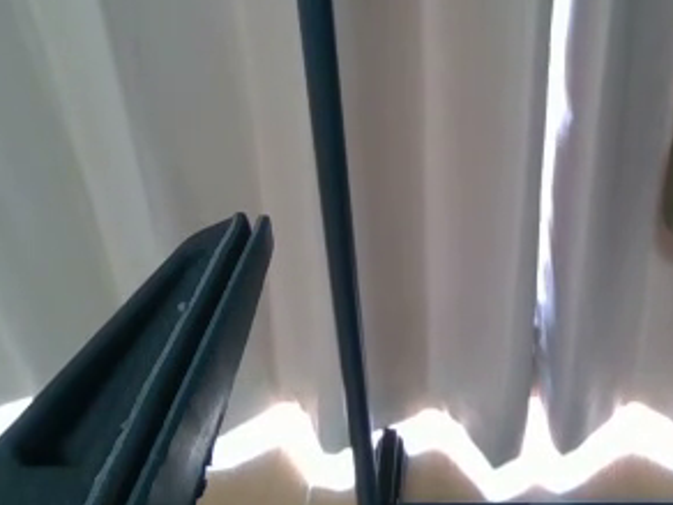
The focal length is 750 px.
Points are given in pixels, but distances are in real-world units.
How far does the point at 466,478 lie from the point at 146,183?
53.2 centimetres

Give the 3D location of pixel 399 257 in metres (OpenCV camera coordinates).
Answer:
(0.075, 0.004, 0.884)

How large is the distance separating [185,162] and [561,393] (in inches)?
19.87

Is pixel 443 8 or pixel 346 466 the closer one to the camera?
pixel 443 8

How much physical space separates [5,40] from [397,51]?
1.284ft

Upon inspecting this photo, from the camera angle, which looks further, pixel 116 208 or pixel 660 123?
pixel 116 208

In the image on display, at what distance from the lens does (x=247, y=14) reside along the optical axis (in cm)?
74.4

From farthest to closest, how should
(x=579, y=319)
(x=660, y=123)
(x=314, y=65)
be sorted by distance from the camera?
(x=579, y=319)
(x=660, y=123)
(x=314, y=65)

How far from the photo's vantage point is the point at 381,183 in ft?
2.701

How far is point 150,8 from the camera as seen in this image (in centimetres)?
73.2

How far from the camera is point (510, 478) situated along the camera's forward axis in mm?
956

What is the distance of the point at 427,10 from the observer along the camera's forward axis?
28.53 inches

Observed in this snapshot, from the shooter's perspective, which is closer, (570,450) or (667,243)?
(667,243)

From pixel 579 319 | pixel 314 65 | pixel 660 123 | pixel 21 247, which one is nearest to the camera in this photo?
pixel 314 65

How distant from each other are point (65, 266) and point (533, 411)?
0.600 metres

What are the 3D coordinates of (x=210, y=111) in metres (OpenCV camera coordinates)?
(-0.122, -0.142, 0.805)

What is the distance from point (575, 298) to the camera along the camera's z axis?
81.0cm

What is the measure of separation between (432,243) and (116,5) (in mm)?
396

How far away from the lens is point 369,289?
897mm

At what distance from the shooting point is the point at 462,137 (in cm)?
76.3

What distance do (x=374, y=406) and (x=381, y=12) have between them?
51.2 cm

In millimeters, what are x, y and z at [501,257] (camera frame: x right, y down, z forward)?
(175, 4, 795)

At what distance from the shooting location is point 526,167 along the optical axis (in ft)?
2.381
